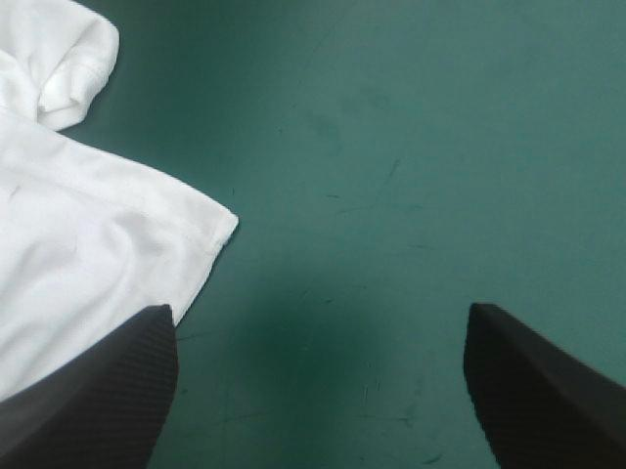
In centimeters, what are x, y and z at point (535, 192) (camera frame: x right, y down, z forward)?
(12.2, -1.0, 26.6)

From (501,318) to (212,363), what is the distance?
0.568 ft

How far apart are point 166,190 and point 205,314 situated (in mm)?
68

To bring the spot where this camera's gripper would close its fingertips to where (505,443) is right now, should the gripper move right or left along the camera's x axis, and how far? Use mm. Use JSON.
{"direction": "right", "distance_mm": 39}

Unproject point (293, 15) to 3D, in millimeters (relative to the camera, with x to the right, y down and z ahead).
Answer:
(-10, -114, 281)

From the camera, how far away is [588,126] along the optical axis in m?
0.274

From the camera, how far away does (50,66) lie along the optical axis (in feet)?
0.842

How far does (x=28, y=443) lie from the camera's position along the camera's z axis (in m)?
0.065

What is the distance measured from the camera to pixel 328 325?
0.820 ft

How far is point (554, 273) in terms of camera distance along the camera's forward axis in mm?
258

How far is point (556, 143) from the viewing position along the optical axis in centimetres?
27.1

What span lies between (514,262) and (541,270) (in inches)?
0.56

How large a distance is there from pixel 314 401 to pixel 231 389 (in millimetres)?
42

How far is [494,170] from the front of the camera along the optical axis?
0.268 m

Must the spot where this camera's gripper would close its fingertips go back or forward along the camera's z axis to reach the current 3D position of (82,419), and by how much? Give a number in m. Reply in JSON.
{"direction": "back", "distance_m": 0.044}

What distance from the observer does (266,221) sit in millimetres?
258

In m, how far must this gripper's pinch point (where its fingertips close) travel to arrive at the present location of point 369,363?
0.136

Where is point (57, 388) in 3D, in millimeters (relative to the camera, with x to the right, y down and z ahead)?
(-43, 30, 81)

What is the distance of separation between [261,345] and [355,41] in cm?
17.7

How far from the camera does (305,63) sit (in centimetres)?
27.5

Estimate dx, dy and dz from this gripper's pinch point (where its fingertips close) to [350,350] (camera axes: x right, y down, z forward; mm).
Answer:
(18, 39, 126)

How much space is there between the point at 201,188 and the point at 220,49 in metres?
0.081
